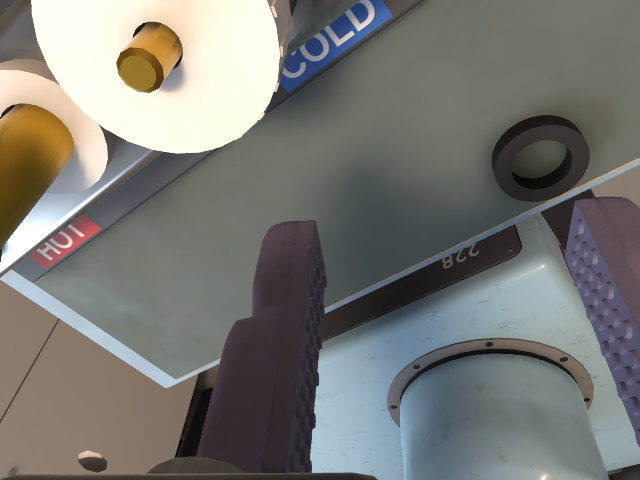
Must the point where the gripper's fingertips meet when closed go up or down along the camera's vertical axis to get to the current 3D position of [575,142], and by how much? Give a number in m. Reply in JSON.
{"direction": "up", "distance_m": 0.039}

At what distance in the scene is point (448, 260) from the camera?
412 millimetres

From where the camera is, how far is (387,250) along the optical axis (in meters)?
0.26

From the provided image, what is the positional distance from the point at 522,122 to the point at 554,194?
0.04 m

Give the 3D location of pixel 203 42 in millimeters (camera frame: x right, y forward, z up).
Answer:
(-21, 96, 35)

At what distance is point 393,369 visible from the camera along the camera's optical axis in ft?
1.44

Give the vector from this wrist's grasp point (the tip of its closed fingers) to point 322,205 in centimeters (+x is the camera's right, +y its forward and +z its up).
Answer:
(0.0, 12.8, 1.7)

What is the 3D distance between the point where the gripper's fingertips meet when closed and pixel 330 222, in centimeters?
13.4

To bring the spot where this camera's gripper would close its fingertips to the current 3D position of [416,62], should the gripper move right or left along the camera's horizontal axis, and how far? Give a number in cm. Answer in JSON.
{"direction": "right", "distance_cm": 3.5}

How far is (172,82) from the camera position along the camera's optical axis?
0.332 feet

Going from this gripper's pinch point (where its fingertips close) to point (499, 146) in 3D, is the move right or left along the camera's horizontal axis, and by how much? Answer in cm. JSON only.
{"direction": "right", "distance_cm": 7.1}

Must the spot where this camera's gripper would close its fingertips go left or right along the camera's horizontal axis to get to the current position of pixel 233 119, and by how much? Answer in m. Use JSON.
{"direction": "left", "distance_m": 0.018}

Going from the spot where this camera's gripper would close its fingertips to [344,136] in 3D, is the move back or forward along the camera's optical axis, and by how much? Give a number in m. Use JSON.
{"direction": "forward", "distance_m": 0.104}

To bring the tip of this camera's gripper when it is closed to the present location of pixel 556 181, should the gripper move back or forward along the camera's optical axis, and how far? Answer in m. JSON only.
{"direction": "forward", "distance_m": 0.102}

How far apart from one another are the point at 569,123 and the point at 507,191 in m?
0.04

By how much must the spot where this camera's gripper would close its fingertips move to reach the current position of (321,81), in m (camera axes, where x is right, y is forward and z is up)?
(0.000, 0.089, 0.062)

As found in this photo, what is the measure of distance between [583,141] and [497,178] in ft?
0.11

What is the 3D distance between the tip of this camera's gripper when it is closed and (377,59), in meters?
0.11

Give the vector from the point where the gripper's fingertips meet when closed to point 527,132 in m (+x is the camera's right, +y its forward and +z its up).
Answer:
(0.078, 0.088, 0.043)

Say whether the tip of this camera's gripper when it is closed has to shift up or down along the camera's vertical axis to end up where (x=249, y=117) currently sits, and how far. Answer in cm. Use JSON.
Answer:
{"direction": "up", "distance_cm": 2.5}
